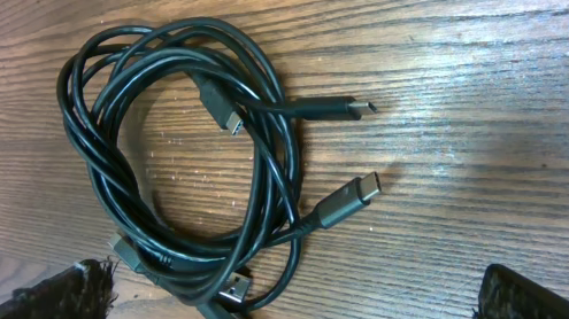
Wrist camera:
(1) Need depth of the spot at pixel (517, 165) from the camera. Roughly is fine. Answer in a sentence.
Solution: The camera sees the spot at pixel (517, 165) at a depth of 13 cm.
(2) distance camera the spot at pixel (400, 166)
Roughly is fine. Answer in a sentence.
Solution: Measured from the camera, the spot at pixel (400, 166) is 15 cm away.
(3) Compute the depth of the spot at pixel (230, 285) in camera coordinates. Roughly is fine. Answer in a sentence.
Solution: From where the picture was taken, the spot at pixel (230, 285) is about 19 cm away.
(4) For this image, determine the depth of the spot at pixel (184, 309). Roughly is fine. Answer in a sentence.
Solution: Relative to the camera, the spot at pixel (184, 309) sits at a depth of 22 cm.
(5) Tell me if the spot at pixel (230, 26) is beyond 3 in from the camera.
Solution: Yes
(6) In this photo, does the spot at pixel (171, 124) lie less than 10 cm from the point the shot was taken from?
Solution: No
